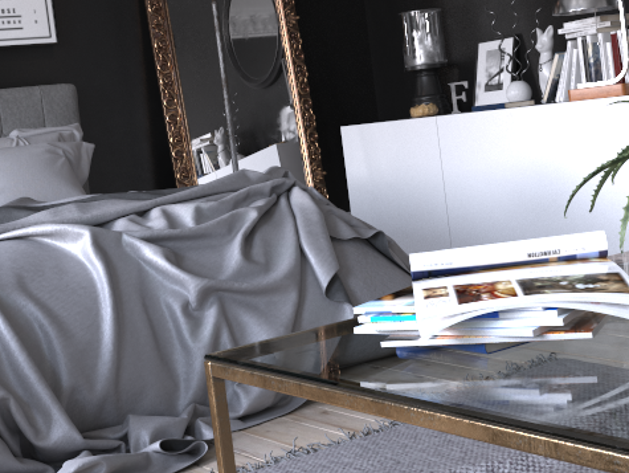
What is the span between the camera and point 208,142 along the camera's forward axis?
693 cm

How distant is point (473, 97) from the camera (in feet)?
22.0

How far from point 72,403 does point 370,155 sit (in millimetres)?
3394

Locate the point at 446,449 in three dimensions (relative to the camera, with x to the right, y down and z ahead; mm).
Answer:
(362, 580, 3219)

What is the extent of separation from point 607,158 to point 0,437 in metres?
2.91

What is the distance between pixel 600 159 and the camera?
5.19 meters

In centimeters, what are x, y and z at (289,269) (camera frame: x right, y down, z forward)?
(-8, 11, 406)

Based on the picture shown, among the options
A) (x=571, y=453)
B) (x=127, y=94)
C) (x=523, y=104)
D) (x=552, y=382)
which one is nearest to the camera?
(x=571, y=453)

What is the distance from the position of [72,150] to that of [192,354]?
2.51 metres

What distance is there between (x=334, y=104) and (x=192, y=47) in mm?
1082

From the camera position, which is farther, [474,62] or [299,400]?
[474,62]

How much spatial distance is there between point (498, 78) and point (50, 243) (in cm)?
333

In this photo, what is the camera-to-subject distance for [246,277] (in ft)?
13.2

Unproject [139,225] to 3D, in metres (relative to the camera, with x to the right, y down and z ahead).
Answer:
(-0.60, -0.04, 4.15)

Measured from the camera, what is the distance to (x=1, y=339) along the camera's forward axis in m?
3.56

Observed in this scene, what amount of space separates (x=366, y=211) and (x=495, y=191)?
1.18 m

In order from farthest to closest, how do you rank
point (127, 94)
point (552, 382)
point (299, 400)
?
1. point (127, 94)
2. point (299, 400)
3. point (552, 382)

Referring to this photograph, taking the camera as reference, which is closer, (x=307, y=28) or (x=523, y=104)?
(x=523, y=104)

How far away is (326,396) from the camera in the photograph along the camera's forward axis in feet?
5.63

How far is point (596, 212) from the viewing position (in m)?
5.27

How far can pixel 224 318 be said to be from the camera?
3.91 metres

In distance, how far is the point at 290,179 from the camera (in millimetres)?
4447

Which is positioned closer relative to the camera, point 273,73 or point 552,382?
point 552,382
